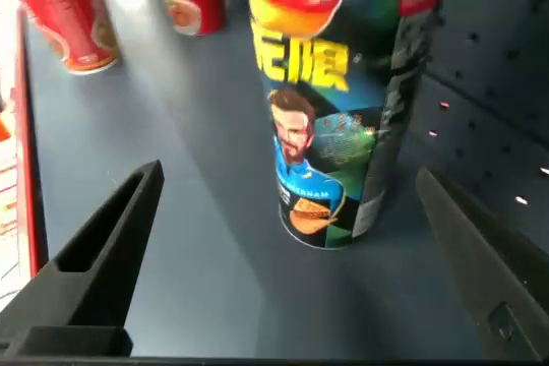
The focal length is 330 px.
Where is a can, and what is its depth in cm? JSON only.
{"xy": [72, 20], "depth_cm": 33.6}
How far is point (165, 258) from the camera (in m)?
0.228
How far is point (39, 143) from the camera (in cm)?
32.8
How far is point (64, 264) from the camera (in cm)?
7.8
